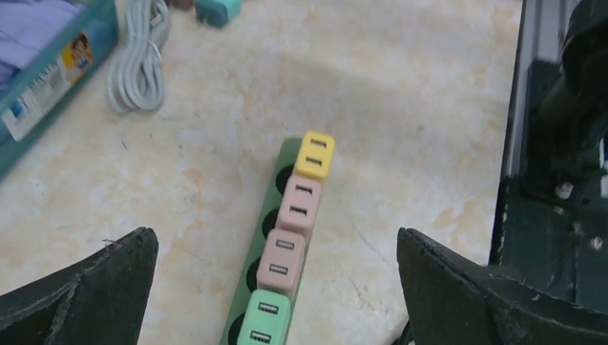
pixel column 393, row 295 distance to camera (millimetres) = 342
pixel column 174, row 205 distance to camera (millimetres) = 371
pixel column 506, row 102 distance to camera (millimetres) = 476
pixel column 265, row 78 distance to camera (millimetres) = 469
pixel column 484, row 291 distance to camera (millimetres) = 92
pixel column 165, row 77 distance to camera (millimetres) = 459
